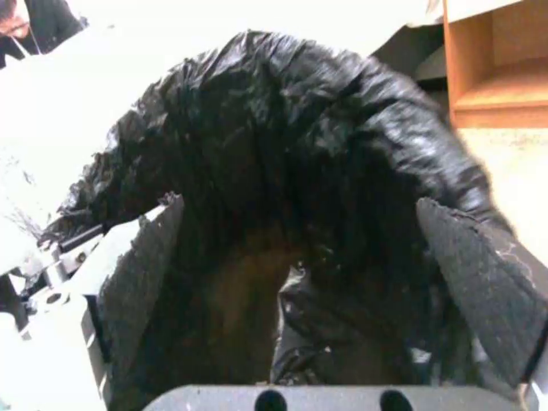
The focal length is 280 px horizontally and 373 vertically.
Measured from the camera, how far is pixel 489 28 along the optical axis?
0.97 metres

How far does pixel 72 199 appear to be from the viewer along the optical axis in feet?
0.67

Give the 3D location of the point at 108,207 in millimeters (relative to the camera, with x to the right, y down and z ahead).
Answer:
(-129, 1, 215)

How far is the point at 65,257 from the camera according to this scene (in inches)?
7.20

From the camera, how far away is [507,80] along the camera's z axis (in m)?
0.92

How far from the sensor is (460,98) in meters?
0.95

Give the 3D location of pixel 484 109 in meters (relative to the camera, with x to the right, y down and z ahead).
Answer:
(0.670, -0.230, 0.881)

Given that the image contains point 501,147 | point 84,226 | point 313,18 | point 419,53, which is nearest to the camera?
point 84,226

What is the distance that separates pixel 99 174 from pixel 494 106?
106.2cm

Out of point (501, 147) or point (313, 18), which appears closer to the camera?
point (313, 18)

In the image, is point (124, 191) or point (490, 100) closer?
point (124, 191)

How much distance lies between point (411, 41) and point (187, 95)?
917mm

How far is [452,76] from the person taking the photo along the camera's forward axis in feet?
2.99

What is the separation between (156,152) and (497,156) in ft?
2.98

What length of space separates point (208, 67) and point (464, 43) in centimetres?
103.6

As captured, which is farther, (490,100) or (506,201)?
(490,100)

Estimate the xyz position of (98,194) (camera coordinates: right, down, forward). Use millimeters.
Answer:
(-133, -7, 210)

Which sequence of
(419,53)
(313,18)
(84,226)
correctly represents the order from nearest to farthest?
(84,226) → (313,18) → (419,53)

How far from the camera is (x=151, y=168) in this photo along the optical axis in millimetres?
229

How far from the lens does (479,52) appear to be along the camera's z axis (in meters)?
0.96

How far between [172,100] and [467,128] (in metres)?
1.03

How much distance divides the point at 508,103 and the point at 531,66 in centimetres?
19.6

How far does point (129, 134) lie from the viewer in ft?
0.71
